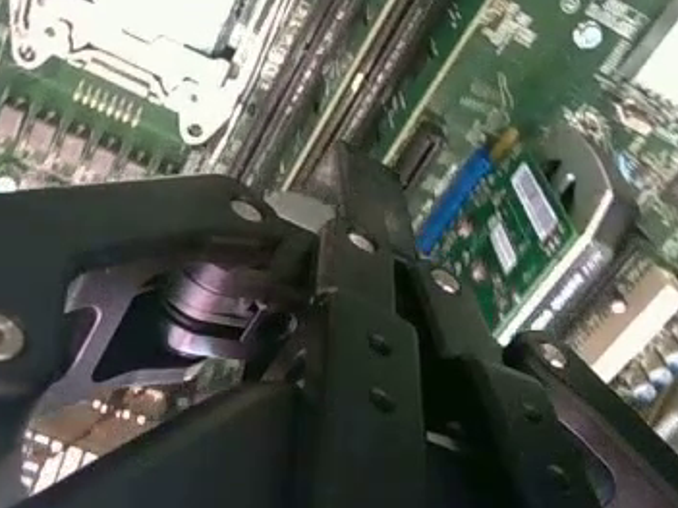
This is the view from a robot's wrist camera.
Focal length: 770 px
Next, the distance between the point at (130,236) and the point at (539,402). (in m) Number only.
0.058
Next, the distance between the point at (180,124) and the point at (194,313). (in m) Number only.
0.139
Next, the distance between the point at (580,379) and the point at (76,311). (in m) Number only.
0.077
